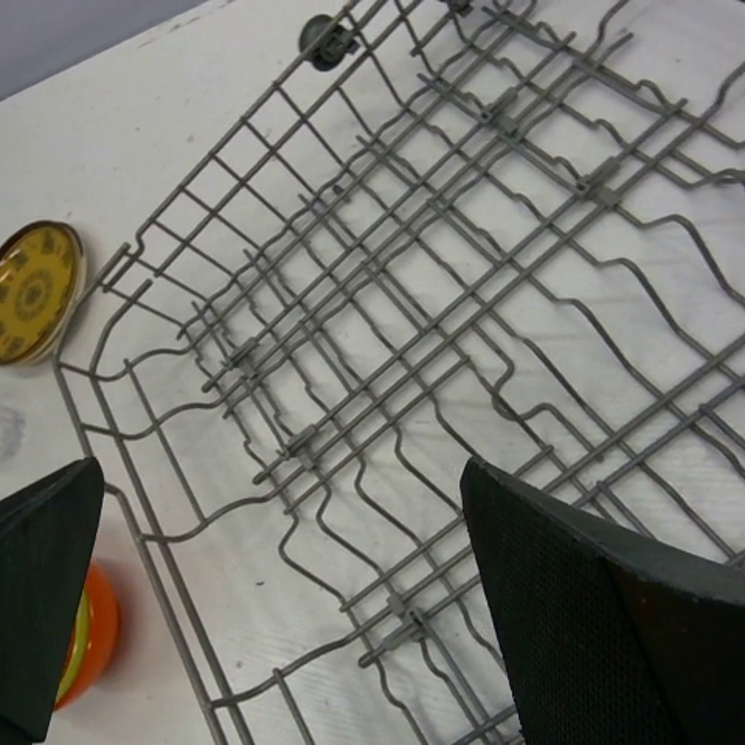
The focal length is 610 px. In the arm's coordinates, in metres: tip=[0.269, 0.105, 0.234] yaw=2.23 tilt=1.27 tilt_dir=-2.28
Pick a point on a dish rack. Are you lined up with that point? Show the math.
Dish rack: pixel (489, 247)
Going straight down, the gripper lands at: (504, 530)
Offset right in the image ≈ 0.011 m, after correcting for the viewing angle (in raw pixels, the point is left of the landing spot)
Offset up in the image ≈ 0.166 m
Image right, in the arm's axes = (cos(yaw), sin(yaw)) = (cos(2.23), sin(2.23)) = (-0.612, 0.790)
Image up, in the arm's axes = (-sin(yaw), cos(yaw)) = (-0.790, -0.612)
Move = offset right · image right + offset up · image up = 0.011 · (-0.612, 0.790) + 0.166 · (-0.790, -0.612) = (-0.138, -0.093) m
Target = tip + move = (0.269, 0.105) + (-0.138, -0.093) = (0.131, 0.012) m
Length of the move = √((-0.138)² + (-0.093)²) = 0.166 m
Lined up (within 0.02 m)? 0.166 ≥ 0.02, so no
